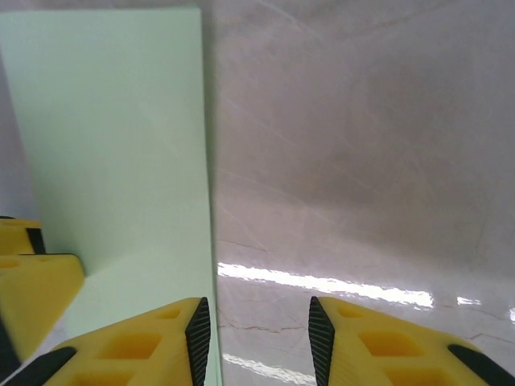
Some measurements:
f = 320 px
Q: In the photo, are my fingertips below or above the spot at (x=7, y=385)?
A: above
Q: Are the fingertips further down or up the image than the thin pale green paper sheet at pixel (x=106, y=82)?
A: down
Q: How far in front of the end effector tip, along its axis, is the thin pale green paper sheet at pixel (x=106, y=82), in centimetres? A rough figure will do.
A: 8 cm
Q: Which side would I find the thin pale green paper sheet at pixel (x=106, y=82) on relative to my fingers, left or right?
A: left
